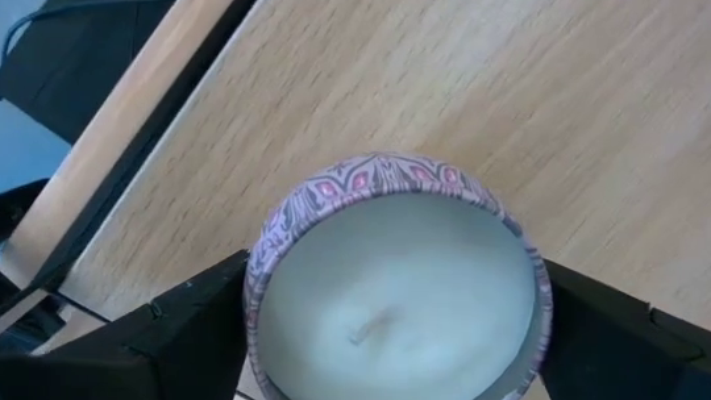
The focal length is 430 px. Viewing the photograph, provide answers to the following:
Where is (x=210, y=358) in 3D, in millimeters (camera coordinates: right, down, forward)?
(-26, 29, 76)

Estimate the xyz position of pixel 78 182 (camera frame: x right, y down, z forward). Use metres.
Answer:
(-0.144, -0.009, 0.217)

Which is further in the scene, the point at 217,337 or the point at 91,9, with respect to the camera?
the point at 91,9

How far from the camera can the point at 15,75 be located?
49.1cm

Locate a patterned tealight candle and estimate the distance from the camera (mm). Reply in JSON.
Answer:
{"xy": [396, 309], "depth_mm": 86}

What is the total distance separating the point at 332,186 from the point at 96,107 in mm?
522

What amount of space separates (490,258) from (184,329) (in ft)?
0.18

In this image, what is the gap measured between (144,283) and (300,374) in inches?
6.37

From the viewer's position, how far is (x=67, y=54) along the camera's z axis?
19.16 inches

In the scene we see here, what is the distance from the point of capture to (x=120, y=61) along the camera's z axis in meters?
0.49

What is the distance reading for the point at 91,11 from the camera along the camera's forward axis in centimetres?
48.2

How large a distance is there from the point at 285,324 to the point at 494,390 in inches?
1.84

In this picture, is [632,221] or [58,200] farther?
[58,200]

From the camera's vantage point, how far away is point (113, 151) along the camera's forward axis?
214mm

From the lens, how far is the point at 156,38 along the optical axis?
8.26 inches

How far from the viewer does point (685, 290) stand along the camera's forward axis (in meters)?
0.12

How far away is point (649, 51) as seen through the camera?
108 mm

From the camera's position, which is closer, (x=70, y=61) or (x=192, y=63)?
(x=192, y=63)
